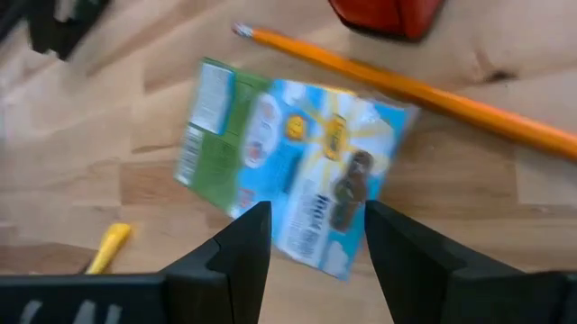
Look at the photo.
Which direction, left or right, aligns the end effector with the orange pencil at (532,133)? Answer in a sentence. For alignment with the orange pencil at (532,133), the direction of travel is right.
